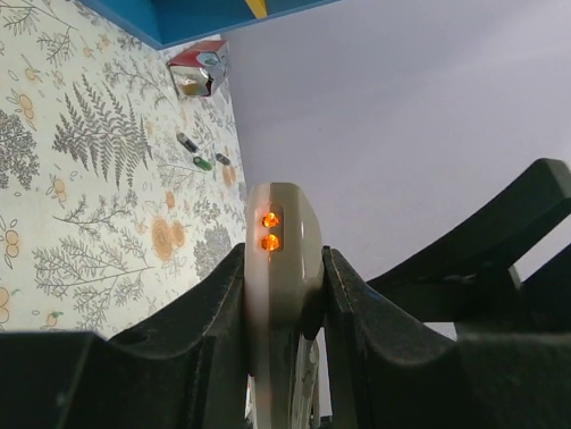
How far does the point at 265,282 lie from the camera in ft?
0.356

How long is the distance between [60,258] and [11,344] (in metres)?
0.300

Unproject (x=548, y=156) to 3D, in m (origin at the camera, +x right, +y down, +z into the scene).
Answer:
(0.467, -0.103, 0.773)

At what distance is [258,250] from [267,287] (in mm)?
11

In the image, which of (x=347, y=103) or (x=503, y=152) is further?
(x=347, y=103)

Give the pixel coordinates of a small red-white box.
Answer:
(198, 68)

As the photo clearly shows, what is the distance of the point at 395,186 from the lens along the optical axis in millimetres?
826

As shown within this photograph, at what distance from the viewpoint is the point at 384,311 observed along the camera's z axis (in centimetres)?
8.8

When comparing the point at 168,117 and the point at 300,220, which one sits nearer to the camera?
the point at 300,220

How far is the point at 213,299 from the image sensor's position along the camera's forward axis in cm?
9.8

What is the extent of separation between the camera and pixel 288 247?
0.114 m

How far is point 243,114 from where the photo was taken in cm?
89.6

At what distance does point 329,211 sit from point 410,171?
16.7 cm

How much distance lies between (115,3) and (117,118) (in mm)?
116

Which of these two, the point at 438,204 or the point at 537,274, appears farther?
the point at 438,204

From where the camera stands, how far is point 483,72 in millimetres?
805

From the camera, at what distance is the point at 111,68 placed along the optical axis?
1.385ft

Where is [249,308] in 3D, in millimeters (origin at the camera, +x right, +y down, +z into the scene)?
(-8, 19, 93)

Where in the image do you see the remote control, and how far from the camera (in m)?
(280, 269), 0.110 m
